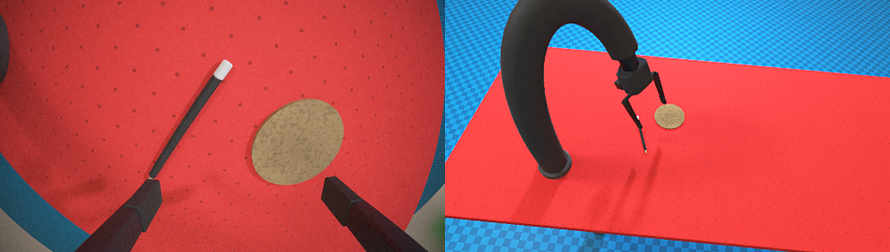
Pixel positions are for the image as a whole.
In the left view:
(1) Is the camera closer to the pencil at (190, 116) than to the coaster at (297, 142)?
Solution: yes
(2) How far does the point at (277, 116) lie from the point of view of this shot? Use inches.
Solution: 6.1 in
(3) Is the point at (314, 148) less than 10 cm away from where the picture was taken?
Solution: no
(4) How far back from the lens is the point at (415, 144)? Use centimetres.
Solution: 19.9 cm
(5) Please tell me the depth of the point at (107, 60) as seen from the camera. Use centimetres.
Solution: 12.7 cm
